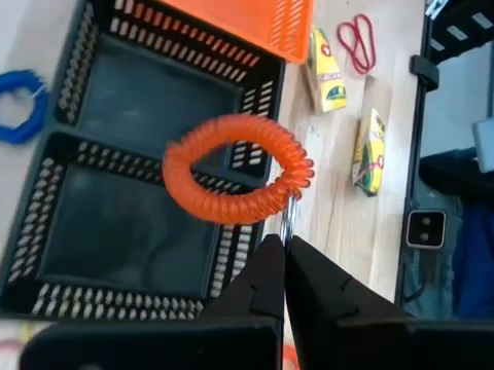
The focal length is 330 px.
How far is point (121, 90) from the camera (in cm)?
26.4
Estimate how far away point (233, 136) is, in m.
0.110
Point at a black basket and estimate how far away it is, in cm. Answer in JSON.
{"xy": [113, 257], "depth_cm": 25.0}
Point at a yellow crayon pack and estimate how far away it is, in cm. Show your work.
Location: (323, 72)
Opposite edges: (305, 72), (336, 64)
Apparent size = √((336 - 305)² + (72 - 64)²) = 32 px
True size ≈ 3.2 cm
Depth = focal length × true size / apparent size = 330 × 3.2 / 32 = 33.0 cm
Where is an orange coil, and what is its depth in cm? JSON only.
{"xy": [245, 209], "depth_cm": 10.4}
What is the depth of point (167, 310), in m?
0.244
